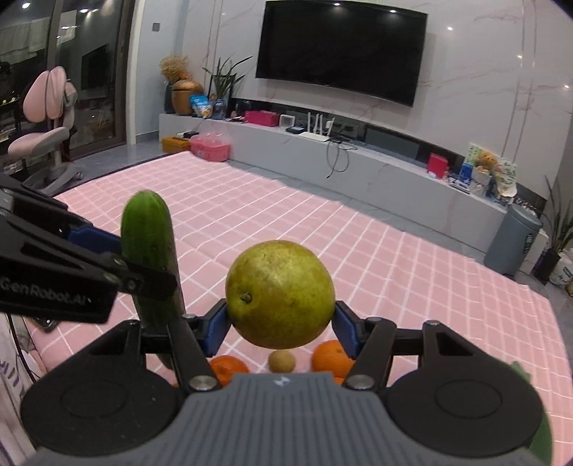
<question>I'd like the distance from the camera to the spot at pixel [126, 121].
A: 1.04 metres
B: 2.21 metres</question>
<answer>B</answer>
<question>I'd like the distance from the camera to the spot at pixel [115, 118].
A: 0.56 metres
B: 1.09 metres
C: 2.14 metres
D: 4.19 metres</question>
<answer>C</answer>
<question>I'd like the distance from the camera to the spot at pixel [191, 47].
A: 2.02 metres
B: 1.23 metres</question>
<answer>A</answer>
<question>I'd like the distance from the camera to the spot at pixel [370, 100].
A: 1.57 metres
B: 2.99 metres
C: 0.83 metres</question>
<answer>A</answer>
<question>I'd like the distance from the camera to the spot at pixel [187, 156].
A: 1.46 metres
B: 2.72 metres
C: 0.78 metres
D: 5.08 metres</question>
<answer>C</answer>
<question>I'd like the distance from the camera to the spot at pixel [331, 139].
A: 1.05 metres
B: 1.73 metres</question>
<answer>B</answer>
